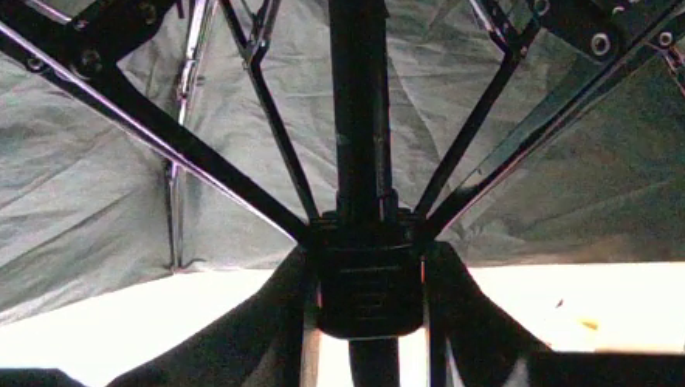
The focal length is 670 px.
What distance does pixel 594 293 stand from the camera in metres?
0.59

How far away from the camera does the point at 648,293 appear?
58.0 centimetres

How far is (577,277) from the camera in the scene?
1.954 ft

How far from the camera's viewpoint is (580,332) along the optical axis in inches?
22.32

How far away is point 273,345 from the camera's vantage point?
8.8 centimetres

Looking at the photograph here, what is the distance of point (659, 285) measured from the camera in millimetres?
581

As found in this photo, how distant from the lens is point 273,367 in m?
0.09

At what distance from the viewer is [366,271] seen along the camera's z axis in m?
0.13
